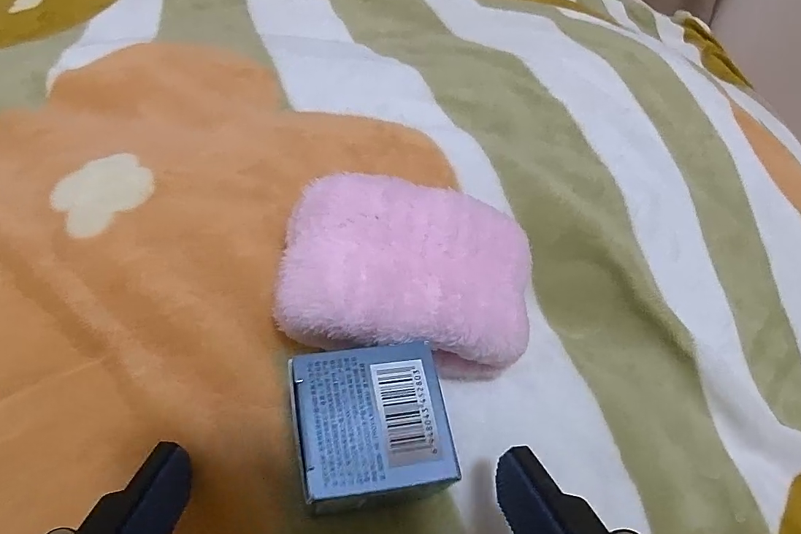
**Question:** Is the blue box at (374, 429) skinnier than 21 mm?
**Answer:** No

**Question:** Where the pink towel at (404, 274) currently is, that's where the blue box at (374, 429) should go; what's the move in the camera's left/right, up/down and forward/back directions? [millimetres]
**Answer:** Right by 9 mm, up by 39 mm, forward by 18 mm

